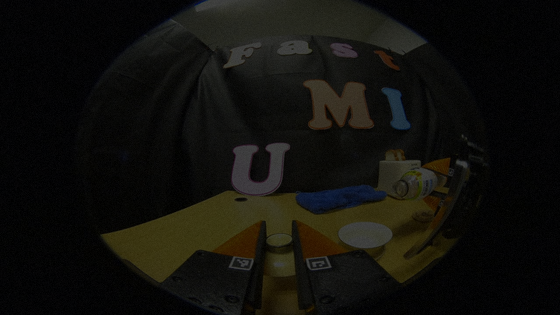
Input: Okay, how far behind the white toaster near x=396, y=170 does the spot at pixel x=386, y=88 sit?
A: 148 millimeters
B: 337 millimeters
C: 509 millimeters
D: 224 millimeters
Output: A
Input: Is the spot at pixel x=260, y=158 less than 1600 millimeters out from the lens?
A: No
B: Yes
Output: B
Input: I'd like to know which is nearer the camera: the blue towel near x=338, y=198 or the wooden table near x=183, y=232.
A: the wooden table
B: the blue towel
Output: A
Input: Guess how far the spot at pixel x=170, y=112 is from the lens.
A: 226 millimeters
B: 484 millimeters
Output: B
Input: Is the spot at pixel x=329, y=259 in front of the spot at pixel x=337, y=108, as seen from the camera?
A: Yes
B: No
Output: A
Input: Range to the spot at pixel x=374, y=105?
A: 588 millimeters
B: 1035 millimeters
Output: A
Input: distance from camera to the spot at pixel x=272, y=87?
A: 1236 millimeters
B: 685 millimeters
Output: B
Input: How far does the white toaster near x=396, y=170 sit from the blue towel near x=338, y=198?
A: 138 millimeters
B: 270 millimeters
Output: B
